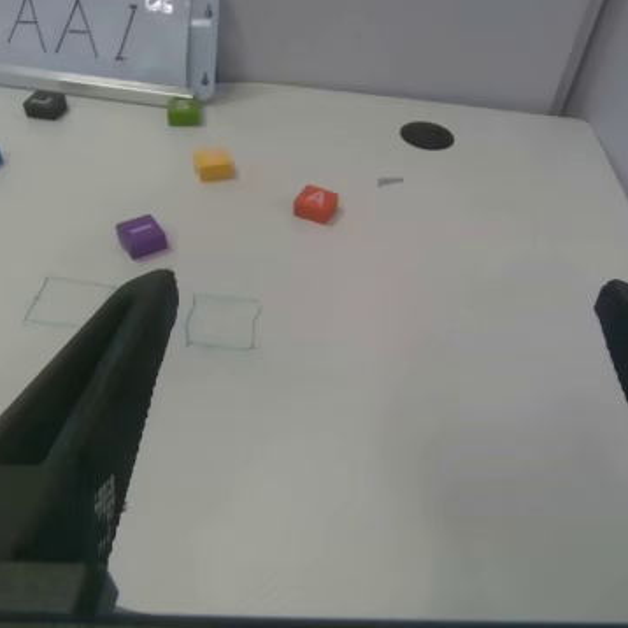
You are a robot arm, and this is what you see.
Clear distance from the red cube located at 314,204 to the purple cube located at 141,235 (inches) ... 4.4
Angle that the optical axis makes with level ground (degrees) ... 46
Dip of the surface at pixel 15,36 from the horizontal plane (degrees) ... 62
